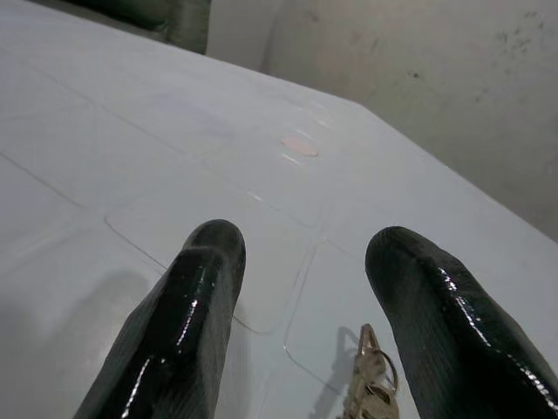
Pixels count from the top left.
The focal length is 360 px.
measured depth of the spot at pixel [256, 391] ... 140 mm.
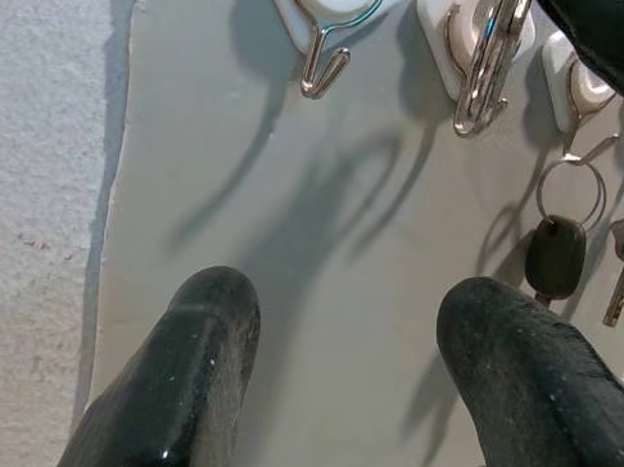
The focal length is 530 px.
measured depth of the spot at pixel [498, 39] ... 146 mm.
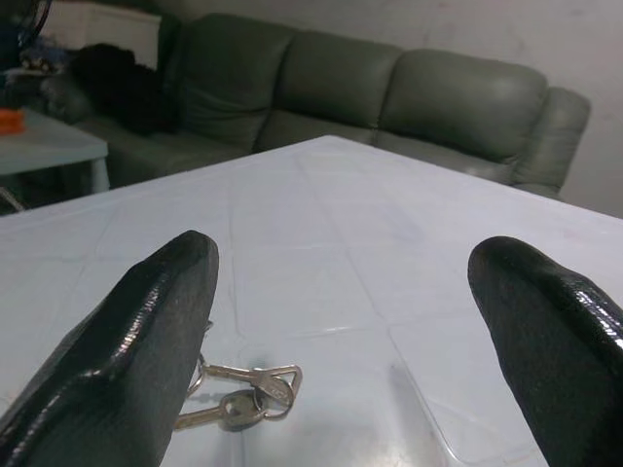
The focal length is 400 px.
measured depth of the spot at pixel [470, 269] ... 106 mm.
